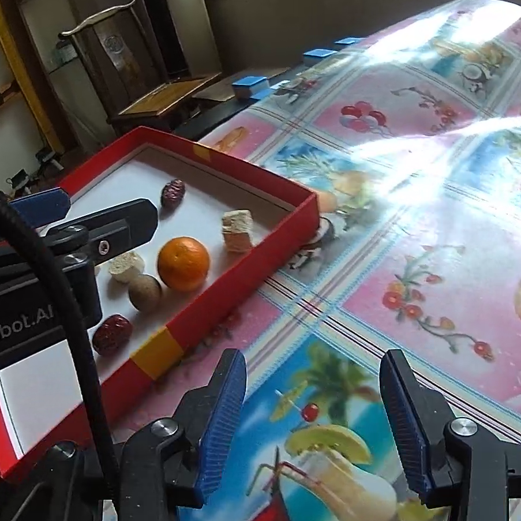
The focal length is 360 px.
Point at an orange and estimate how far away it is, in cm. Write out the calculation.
Location: (184, 262)
Edges: (183, 236), (183, 291)
Size in pixels = 291 - 236 = 55 px
Actual size ≈ 3.3 cm
Depth = focal length * actual size / size in pixels = 360 * 3.3 / 55 = 21.6 cm
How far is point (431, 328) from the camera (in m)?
0.184
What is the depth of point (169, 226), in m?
0.260
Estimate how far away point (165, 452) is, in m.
0.066
